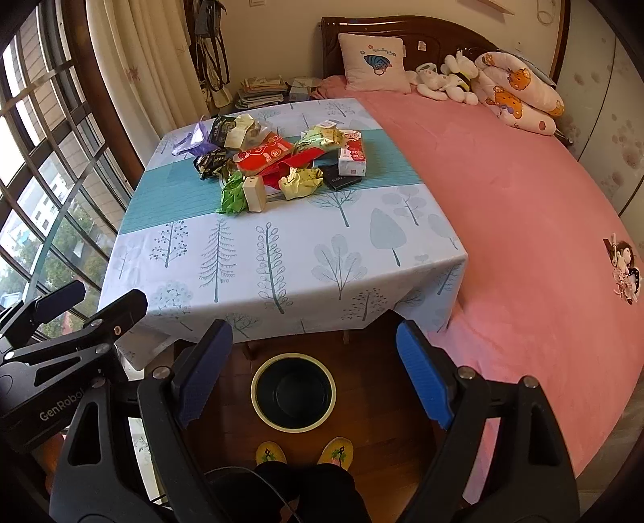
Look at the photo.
Looking at the frame, which way is the crumpled yellow wad from the round bin located at column 293, row 392, up or down?
=> up
With the gripper fingers opening to 9 cm, is the crumpled yellow wad too wide to fit between them? True or false?
=> false
to bring the round bin located at column 293, row 392 to the crumpled yellow wad, closer to camera or farther from camera?
=> closer
